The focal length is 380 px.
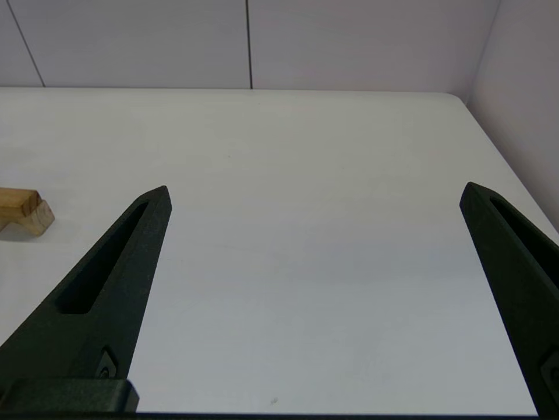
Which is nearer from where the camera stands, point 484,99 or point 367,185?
point 367,185

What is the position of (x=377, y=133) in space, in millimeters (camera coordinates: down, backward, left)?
(-116, -570, -148)

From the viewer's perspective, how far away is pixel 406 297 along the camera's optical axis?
0.33 metres

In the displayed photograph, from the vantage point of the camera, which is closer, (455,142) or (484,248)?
(484,248)

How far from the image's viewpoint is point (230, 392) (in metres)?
0.27

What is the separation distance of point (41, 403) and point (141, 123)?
0.59 m

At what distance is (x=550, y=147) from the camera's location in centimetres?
44.5

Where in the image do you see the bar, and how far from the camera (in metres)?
[3, 200], 0.370 metres

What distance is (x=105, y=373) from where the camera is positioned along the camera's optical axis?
0.245 feet

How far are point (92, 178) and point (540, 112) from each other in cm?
57.1

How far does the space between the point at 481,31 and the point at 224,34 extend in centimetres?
41.1

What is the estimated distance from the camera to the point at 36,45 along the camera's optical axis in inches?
24.85

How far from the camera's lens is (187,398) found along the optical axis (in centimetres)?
26.5

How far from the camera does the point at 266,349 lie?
0.967 ft

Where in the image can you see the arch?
(39, 219)

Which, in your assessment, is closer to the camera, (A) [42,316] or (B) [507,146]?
(A) [42,316]

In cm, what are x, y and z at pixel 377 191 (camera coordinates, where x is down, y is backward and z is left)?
(-2.2, -45.4, -11.8)

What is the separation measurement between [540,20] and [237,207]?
0.45 meters

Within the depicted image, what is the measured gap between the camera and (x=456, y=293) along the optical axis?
0.34 m
